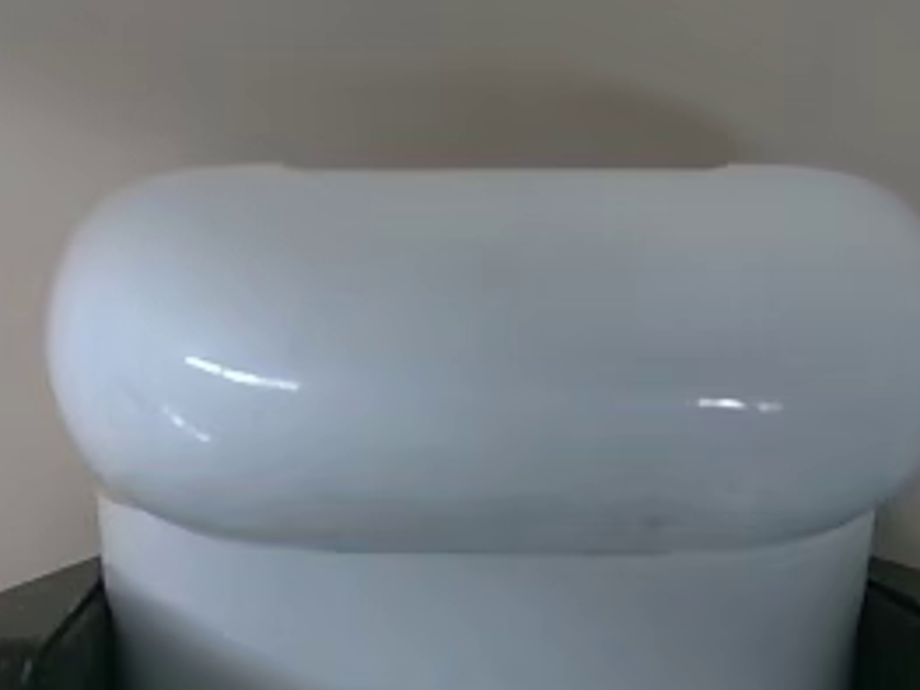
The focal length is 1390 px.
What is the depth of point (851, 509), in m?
0.08
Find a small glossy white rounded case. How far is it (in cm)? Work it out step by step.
Position in the image: (505, 544)
Edge pixels: (104, 539), (873, 534)
Size in pixels = sqrt((873 - 104)^2 + (539 - 534)^2) = 769 px
Real size: about 4.7 cm
Distance = focal length * real size / size in pixels = 1390 * 4.7 / 769 = 8.5 cm
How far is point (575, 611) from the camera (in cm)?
8.2
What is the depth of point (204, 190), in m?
0.08
